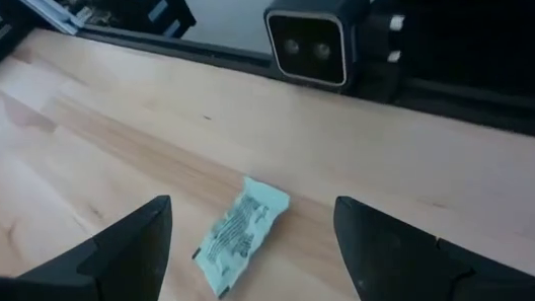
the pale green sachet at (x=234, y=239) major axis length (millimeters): 54
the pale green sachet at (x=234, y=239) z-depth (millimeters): 161
